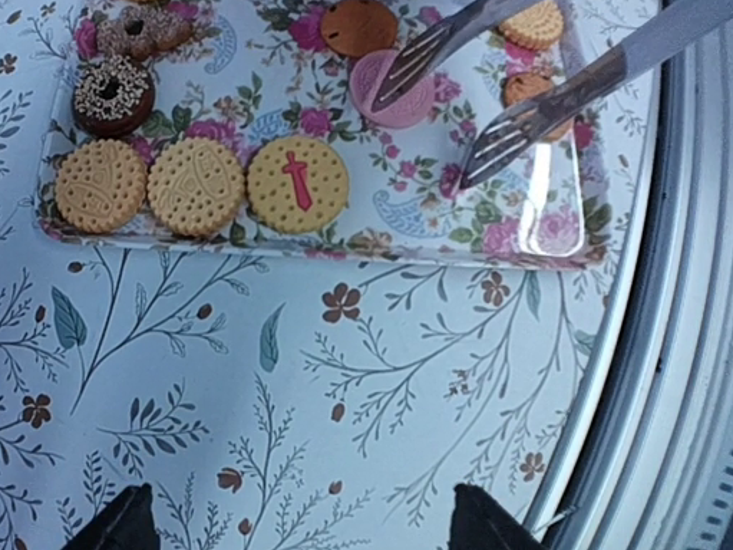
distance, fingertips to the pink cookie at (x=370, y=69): 217 mm
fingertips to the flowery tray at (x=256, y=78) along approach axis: 200 mm
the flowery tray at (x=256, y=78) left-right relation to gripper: Left
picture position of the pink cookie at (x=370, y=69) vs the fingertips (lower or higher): Higher
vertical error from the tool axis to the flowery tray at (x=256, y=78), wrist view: Up by 71 mm
